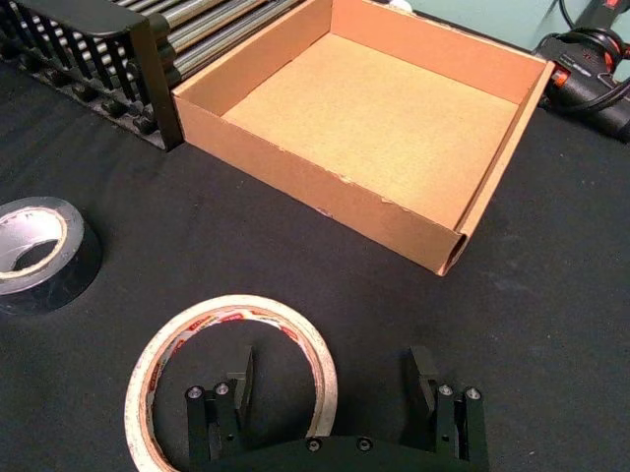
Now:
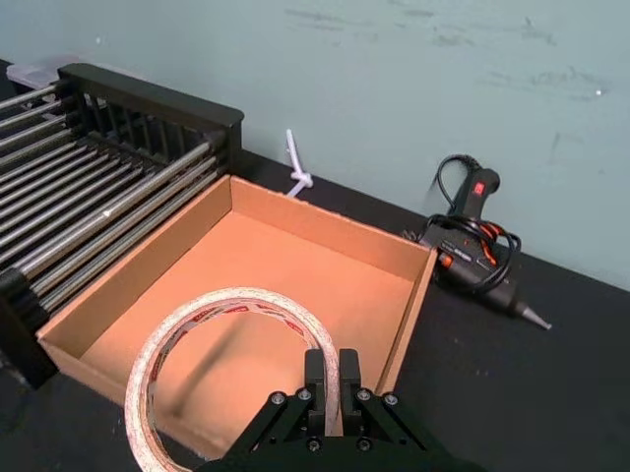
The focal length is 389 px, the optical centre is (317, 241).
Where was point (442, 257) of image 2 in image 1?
[557, 74]
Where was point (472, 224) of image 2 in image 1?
[600, 36]
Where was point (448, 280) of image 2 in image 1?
[560, 99]
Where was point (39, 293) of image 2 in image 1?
[177, 50]
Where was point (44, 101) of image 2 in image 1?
out of view
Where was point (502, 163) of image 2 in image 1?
out of view
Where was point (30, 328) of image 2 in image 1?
[168, 84]
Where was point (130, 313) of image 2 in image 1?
[242, 105]
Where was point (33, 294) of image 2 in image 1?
[172, 49]
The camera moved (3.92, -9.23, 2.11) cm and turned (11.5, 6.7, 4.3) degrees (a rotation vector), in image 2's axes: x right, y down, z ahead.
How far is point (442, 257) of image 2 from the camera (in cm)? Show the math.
Match in image 1: (557, 74)
Lens distortion: small
Corrected for the turn = (557, 74) rotated by (-11.5, -6.7, -4.3) degrees = (477, 153)
Disparity in y = 153 - 257 = -104 px
Pixels from centre = 153 - 241 = -88 px
Depth = (focal length × move down - pixels from centre × move ahead) / disparity = (389 × (-9.23) - (-88) × 2.11) / (-104) = (-3590.47 - (-185.68)) / (-104) = -3404.79 / (-104) = 32.7 cm
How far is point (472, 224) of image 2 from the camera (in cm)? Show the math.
Match in image 1: (600, 36)
Lens distortion: small
Corrected for the turn = (600, 36) rotated by (-11.5, -6.7, -4.3) degrees = (506, 122)
Disparity in y = 122 - 224 = -102 px
Pixels from centre = 122 - 241 = -119 px
Depth = (focal length × move down - pixels from centre × move ahead) / disparity = (389 × (-9.23) - (-119) × 2.11) / (-102) = (-3590.47 - (-251.09)) / (-102) = -3339.38 / (-102) = 32.7 cm
